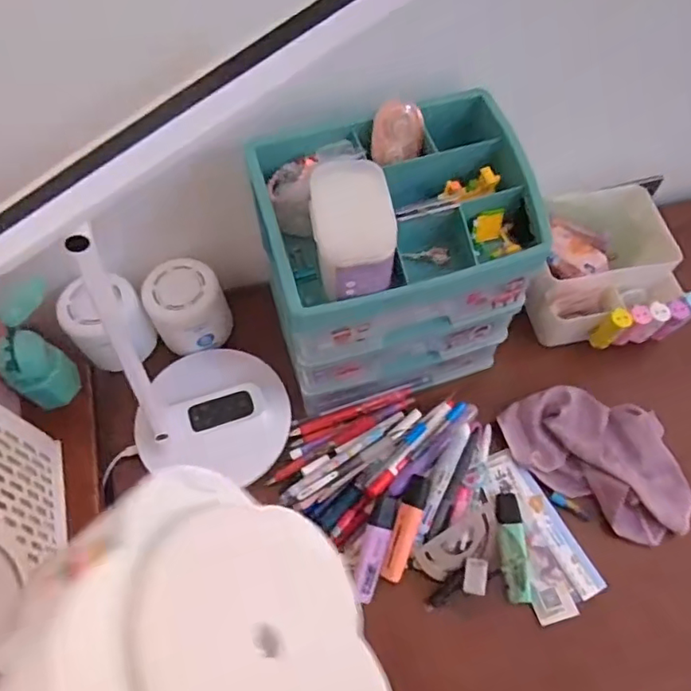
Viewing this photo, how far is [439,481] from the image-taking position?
57.6 cm

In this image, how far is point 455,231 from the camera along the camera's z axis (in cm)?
47.6

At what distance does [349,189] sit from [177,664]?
33.8 centimetres

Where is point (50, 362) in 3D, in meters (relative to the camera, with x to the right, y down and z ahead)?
(-0.313, 0.018, 0.597)

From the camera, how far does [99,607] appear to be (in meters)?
0.171

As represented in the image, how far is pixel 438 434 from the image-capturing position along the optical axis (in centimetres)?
61.6

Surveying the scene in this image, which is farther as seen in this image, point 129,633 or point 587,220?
point 587,220

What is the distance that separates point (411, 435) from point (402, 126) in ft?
1.010

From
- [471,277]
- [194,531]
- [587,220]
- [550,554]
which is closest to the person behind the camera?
[194,531]

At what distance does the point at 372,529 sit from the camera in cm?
55.9

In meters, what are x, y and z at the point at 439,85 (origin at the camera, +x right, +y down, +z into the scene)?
(0.158, -0.437, 0.944)

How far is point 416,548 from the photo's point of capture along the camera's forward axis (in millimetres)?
561

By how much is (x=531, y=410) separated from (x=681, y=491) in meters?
0.170

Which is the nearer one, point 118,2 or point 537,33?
point 118,2

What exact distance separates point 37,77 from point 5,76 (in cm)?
2.5

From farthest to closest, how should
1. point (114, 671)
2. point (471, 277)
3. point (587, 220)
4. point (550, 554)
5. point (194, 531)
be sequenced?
point (587, 220) > point (550, 554) > point (471, 277) > point (194, 531) > point (114, 671)

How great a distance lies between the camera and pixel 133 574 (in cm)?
18.3

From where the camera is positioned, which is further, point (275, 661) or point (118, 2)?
point (118, 2)

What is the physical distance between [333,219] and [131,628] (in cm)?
31.9

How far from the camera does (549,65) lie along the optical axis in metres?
0.763

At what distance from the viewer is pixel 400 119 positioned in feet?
1.607

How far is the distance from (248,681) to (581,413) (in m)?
0.521

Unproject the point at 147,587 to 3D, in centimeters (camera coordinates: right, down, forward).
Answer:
(-6.4, 7.8, 18.2)
